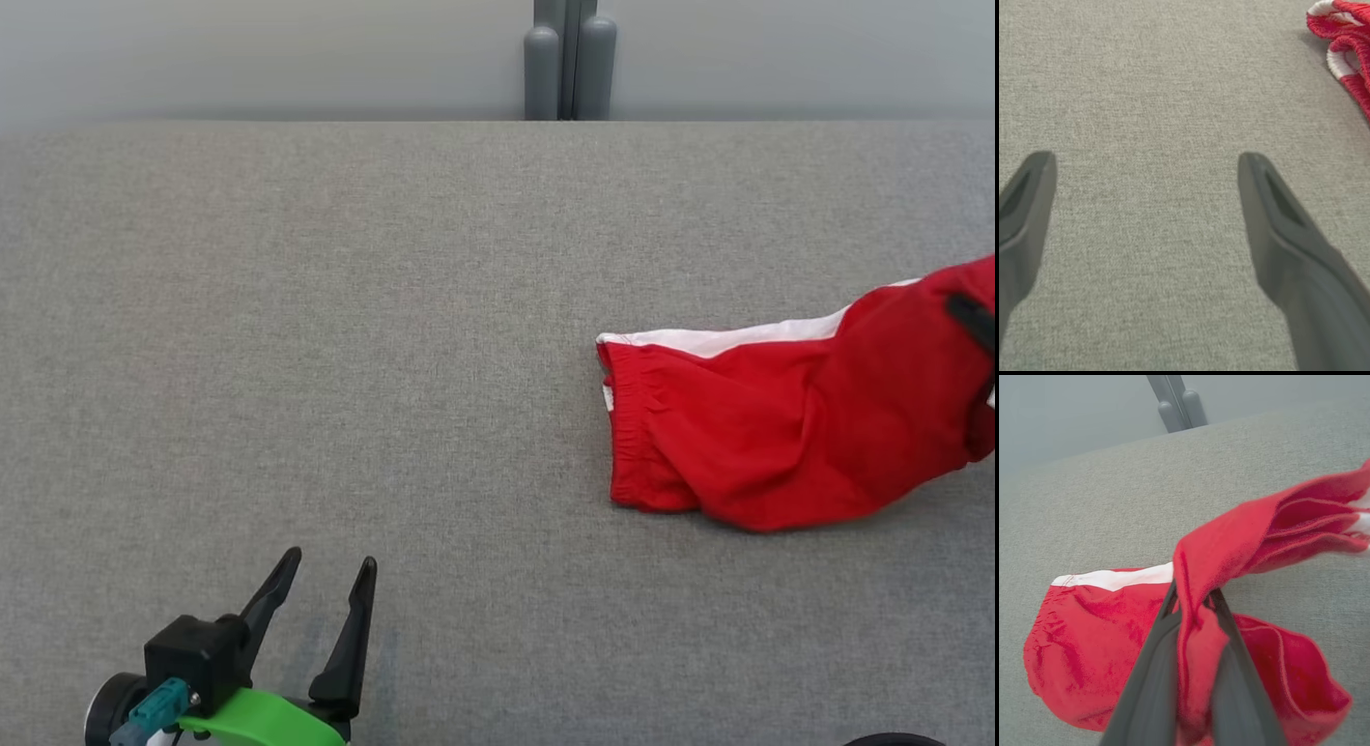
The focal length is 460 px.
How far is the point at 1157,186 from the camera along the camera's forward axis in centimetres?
21.1

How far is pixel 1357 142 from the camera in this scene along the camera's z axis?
0.263 metres

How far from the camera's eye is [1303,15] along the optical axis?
1.108 ft

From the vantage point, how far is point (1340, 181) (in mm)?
243

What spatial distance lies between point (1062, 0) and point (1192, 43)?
8.9 cm

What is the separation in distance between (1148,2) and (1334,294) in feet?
0.886

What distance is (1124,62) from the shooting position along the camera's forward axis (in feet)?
0.828

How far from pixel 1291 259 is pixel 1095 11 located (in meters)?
0.243

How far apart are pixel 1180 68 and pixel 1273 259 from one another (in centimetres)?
19.5

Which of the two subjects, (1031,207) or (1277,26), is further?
(1277,26)

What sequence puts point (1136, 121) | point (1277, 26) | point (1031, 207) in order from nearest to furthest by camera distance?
point (1031, 207) → point (1136, 121) → point (1277, 26)

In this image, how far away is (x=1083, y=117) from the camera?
0.726 ft

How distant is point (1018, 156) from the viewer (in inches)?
7.80

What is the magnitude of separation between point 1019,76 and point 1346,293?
7.94 inches

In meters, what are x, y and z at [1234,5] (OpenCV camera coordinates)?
(0.037, -0.131, 0.323)

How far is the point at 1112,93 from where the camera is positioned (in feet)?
0.773

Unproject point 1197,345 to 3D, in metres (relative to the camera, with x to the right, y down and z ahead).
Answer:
(0.005, 0.061, 0.180)

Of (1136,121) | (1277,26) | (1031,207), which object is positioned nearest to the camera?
(1031,207)

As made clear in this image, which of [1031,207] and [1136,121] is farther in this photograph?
[1136,121]

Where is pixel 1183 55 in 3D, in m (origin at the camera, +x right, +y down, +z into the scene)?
(0.000, -0.079, 0.270)

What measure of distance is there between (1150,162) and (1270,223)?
5.33 inches

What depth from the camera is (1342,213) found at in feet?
0.761
